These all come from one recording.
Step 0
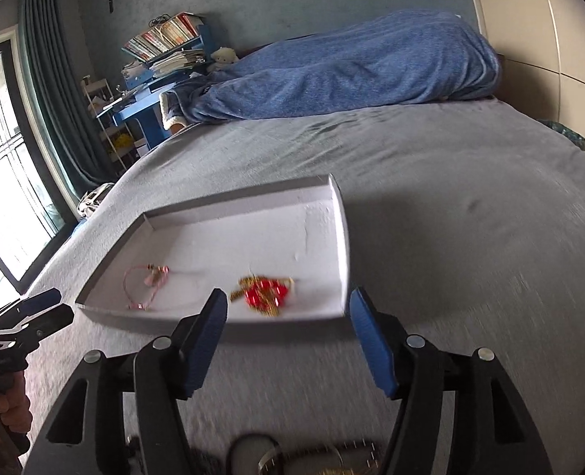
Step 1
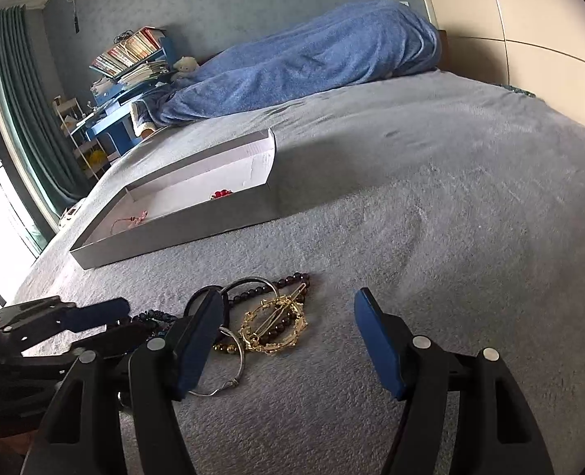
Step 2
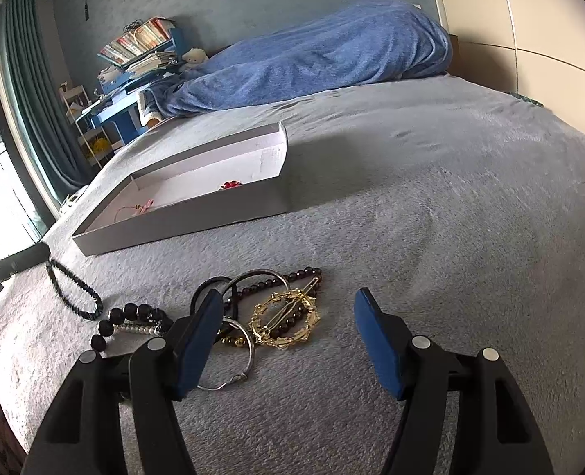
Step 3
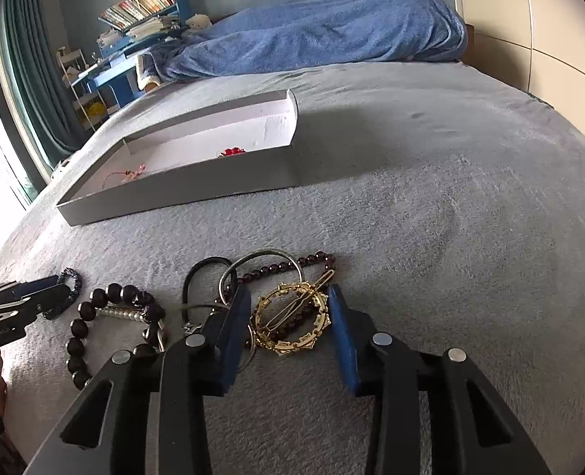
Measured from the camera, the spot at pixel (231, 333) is 8.2 centimetres away.
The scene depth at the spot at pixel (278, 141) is 26.4 centimetres.
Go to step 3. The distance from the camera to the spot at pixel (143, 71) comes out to 79.1 centimetres.
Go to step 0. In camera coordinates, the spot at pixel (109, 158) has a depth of 167.7 centimetres.
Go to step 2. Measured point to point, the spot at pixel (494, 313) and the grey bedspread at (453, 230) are 7.6 centimetres apart.
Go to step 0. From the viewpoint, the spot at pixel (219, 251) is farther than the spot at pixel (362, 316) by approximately 18.3 centimetres.
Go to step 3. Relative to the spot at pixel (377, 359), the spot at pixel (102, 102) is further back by 145.8 centimetres.
